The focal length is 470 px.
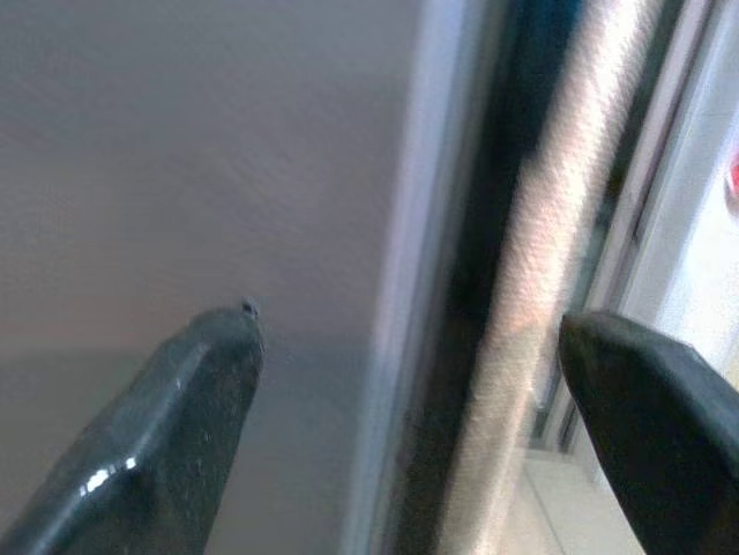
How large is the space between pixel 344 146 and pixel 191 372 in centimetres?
5.9

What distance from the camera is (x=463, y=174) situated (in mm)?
110

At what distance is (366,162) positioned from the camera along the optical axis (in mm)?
105

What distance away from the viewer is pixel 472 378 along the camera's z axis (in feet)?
0.396

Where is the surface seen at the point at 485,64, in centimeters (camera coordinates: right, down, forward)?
(2.4, -4.6, 10.1)

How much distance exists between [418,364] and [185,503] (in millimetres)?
74

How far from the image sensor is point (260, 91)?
9.8cm

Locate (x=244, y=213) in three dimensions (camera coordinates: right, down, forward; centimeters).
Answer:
(-2.9, -1.5, 10.7)

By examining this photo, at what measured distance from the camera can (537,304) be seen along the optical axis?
10.9 cm

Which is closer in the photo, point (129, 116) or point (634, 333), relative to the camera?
point (634, 333)

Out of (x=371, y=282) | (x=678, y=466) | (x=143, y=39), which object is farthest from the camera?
(x=371, y=282)

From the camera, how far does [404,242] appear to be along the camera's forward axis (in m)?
0.114

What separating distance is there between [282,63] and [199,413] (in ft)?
0.230

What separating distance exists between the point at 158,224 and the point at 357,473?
91 millimetres

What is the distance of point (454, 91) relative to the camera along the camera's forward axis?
0.336 feet

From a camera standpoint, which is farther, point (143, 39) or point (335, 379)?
point (335, 379)

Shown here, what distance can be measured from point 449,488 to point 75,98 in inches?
5.26

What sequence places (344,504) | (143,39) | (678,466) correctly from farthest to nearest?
1. (344,504)
2. (143,39)
3. (678,466)

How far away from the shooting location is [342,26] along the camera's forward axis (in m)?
0.094

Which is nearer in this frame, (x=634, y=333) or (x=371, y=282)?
(x=634, y=333)

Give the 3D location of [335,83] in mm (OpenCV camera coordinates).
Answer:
(-8, -41, 98)

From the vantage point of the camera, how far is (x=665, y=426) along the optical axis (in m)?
0.067
